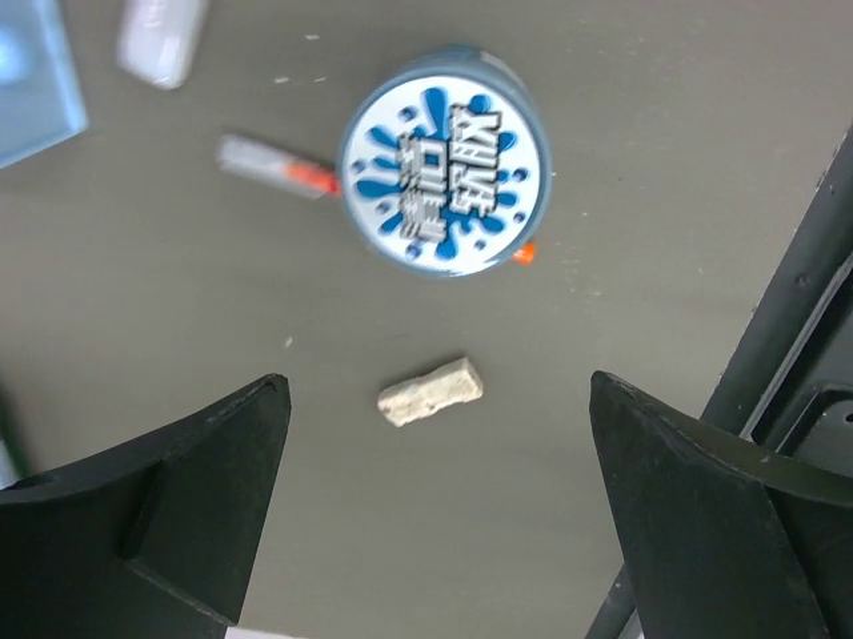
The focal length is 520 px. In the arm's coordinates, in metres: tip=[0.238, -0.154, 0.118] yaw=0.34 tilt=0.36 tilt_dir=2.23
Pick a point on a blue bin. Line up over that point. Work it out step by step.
Blue bin: pixel (43, 112)
Where the gripper would land: (466, 245)
Error right in the image ≈ -0.167 m
Error up in the image ≈ 0.061 m
Image right, in the arm's axes = (cos(yaw), sin(yaw)) = (cos(0.34), sin(0.34)) = (0.943, 0.333)
Image up, in the arm's axes = (-sin(yaw), cos(yaw)) = (-0.333, 0.943)
Move = error right × image right + error up × image up = -0.167 × (0.943, 0.333) + 0.061 × (-0.333, 0.943) = (-0.178, 0.002) m
Goal = tip + move = (0.238, -0.154) + (-0.178, 0.002) = (0.060, -0.152) m
Distance to move = √((-0.178)² + 0.002²) = 0.178 m
Lined up already (within 0.02 m)? 0.178 ≥ 0.02, so no
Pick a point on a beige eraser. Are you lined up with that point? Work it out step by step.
Beige eraser: pixel (419, 398)
Where the gripper would land: (466, 245)
Error right in the image ≈ -0.022 m
Error up in the image ≈ -0.084 m
Image right, in the arm's axes = (cos(yaw), sin(yaw)) = (cos(0.34), sin(0.34)) = (0.943, 0.333)
Image up, in the arm's axes = (-sin(yaw), cos(yaw)) = (-0.333, 0.943)
Move = error right × image right + error up × image up = -0.022 × (0.943, 0.333) + (-0.084) × (-0.333, 0.943) = (0.007, -0.087) m
Goal = tip + move = (0.238, -0.154) + (0.007, -0.087) = (0.245, -0.241) m
Distance to move = √(0.007² + (-0.087)²) = 0.087 m
Lined up (within 0.02 m)? 0.087 ≥ 0.02, so no
